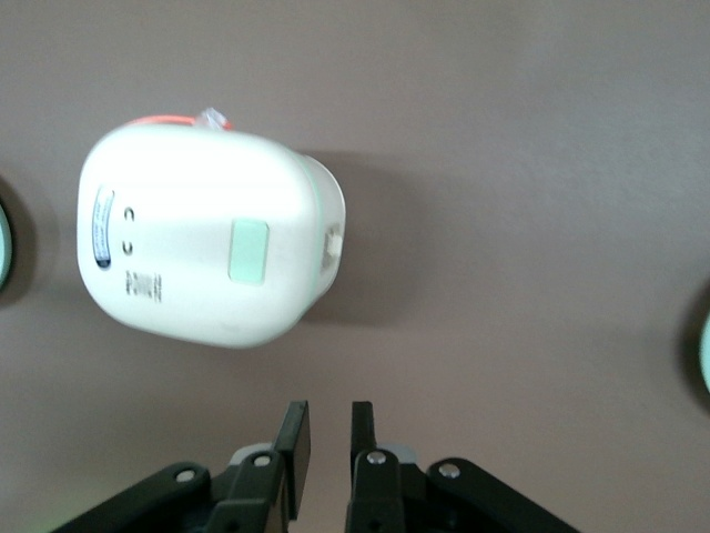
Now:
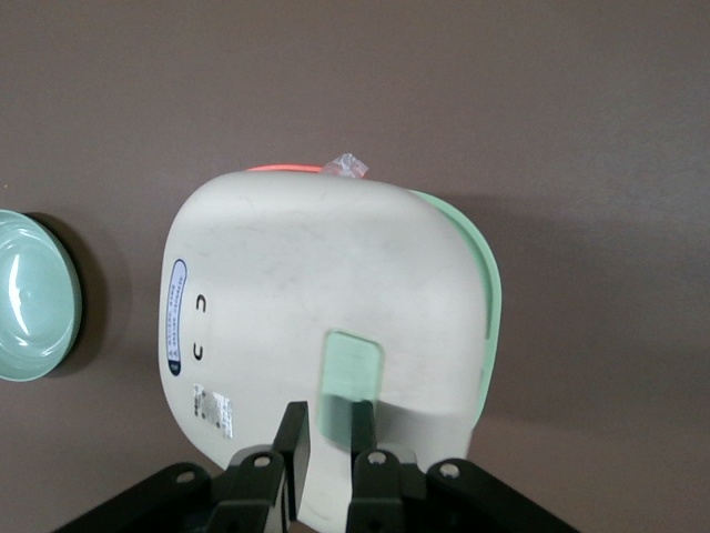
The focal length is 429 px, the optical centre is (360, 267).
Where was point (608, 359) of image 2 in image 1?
[443, 283]
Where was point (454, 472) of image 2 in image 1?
on the gripper
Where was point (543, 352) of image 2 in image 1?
[395, 279]
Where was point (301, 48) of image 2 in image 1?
[203, 22]
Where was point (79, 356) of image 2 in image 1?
[10, 293]
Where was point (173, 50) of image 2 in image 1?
[90, 16]
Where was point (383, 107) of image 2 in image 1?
[271, 76]
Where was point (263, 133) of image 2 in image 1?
[172, 95]
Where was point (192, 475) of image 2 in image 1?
on the gripper
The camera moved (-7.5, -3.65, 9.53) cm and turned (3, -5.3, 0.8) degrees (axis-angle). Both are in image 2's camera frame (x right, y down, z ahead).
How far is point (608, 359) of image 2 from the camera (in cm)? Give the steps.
In image 1: (443, 283)
Lens distortion: small
Without the rotation = (443, 283) rotated by (-3, 5.3, -0.8) degrees = (486, 305)
Parallax in x = 486 - 608 = -122 px
Pixels from centre = 486 - 360 = 126 px
Depth = (focal length * move right - pixels from centre * move ahead) / parallax = (429 * (-7.5) - 126 * 9.53) / (-122) = (-3217.5 - 1200.78) / (-122) = -4418.28 / (-122) = 36.2 cm
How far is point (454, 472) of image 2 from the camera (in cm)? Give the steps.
In image 1: it moves with the camera, so can't triangulate
Estimated depth ≈ 10.1 cm
